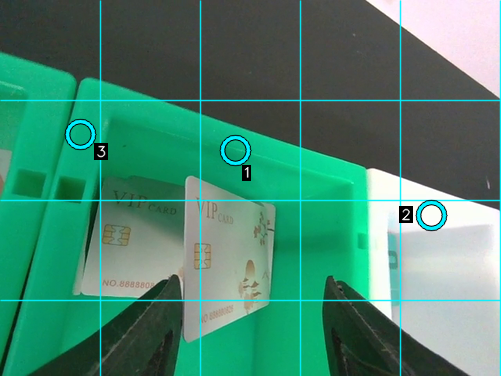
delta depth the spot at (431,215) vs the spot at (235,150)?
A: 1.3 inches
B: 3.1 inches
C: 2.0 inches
B
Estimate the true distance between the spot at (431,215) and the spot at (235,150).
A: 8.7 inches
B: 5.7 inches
B
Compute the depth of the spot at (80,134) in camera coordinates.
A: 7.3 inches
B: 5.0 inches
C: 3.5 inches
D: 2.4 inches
C
